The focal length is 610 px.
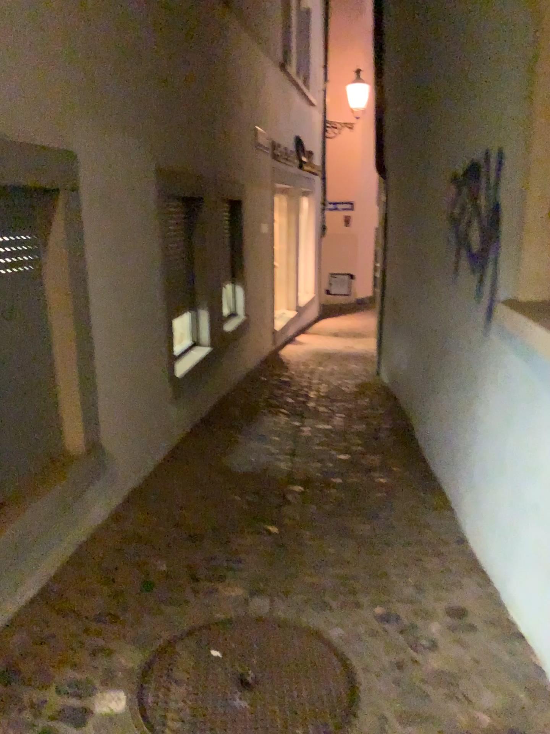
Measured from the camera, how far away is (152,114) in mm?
3309

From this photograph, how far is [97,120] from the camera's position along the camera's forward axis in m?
2.67

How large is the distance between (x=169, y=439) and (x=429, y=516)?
1675 millimetres

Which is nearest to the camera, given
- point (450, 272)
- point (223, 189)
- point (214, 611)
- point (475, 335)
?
point (214, 611)

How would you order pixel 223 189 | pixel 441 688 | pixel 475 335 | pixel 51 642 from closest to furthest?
pixel 441 688
pixel 51 642
pixel 475 335
pixel 223 189

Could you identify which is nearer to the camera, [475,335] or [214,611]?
[214,611]

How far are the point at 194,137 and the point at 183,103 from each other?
341mm

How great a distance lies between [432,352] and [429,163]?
131 cm

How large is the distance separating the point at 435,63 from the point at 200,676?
3.66 metres

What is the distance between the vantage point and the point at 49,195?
2.42m

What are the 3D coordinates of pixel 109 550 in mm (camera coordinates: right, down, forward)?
(-741, 859, 2723)

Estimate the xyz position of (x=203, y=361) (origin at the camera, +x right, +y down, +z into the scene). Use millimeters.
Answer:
(-523, 17, 4500)

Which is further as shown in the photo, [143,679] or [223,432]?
[223,432]

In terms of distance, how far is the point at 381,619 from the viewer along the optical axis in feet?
7.50

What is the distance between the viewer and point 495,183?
2.65m

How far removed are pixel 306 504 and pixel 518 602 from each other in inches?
50.5

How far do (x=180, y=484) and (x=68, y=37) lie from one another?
229 centimetres

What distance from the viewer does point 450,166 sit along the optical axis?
11.8 ft

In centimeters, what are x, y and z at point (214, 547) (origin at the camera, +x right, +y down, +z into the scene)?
(-27, 87, 281)

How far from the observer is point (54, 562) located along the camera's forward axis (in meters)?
2.42

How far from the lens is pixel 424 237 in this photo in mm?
4512

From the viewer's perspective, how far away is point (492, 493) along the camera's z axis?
2611 millimetres
